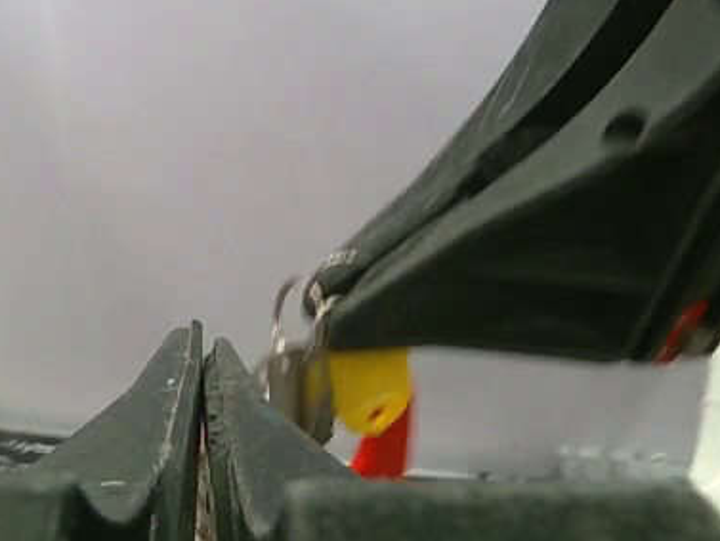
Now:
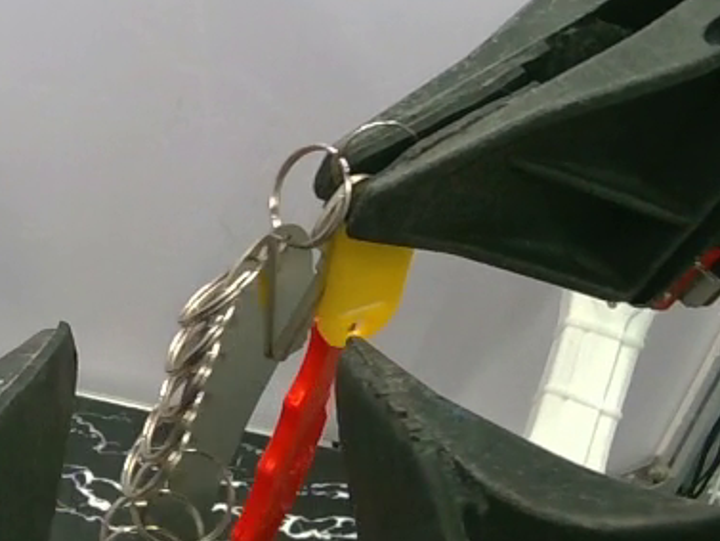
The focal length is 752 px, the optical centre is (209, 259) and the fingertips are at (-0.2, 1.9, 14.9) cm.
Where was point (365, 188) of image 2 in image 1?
[333, 311]
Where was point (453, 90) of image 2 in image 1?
[400, 215]
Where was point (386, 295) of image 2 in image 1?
[395, 385]
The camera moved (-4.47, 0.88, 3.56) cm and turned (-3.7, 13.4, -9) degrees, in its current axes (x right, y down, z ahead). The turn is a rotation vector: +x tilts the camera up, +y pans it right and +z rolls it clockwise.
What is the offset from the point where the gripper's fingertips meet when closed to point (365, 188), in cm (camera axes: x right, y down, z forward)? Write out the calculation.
Same point in image 1: (333, 311)
Lens distortion: small
With the camera's turn undone = (333, 311) rotated by (3.7, -13.4, 9) degrees = (151, 267)
Parallax in x = 151 - 365 = -214 px
Pixels from centre = 151 - 209 = -58 px
Depth = (focal length × move right - pixels from centre × move ahead) / parallax = (752 × (-4.47) - (-58) × 3.56) / (-214) = (-3361.44 - (-206.48)) / (-214) = -3154.96 / (-214) = 14.7 cm
Right of the camera = (x - centre x) × depth / focal length = (365 - 209) × 14.7 / 752 = 3.0 cm
Down from the camera = (y - centre y) × depth / focal length = (188 - 259) × 14.7 / 752 = -1.4 cm
From the fingertips = (right, down, depth) - fingertips = (3.0, -1.4, 14.7) - (-0.2, 1.9, 14.9) = (3.2, -3.3, -0.2) cm
Between the fingers? no
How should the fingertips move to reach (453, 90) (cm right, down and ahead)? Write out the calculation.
Same point in image 1: (400, 215)
Lens distortion: small
With the camera's turn undone = (400, 215) rotated by (3.7, -13.4, 9) degrees = (229, 184)
Parallax in x = 229 - 453 = -224 px
Pixels from centre = 229 - 209 = 20 px
Depth = (focal length × move right - pixels from centre × move ahead) / parallax = (752 × (-4.47) - 20 × 3.56) / (-224) = (-3361.44 - 71.2) / (-224) = -3432.64 / (-224) = 15.3 cm
Right of the camera = (x - centre x) × depth / focal length = (453 - 209) × 15.3 / 752 = 5.0 cm
Down from the camera = (y - centre y) × depth / focal length = (90 - 259) × 15.3 / 752 = -3.4 cm
From the fingertips = (right, down, depth) - fingertips = (5.0, -3.4, 15.3) - (-0.2, 1.9, 14.9) = (5.2, -5.3, 0.4) cm
Between the fingers? no
